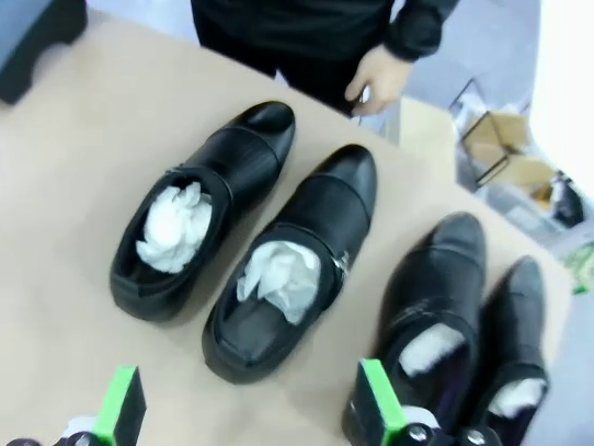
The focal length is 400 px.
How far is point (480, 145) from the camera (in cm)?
127.1
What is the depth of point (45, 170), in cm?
41.9
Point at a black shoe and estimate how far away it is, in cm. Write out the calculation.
Position in the image: (237, 166)
Opposite edges: (164, 176), (230, 226)
Size in the image = sqrt((230 - 164)**2 + (226 - 176)**2) = 83 px
True size ~ 7.1 cm
Distance = focal length * true size / size in the image = 400 * 7.1 / 83 = 34.2 cm
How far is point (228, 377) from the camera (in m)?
0.30
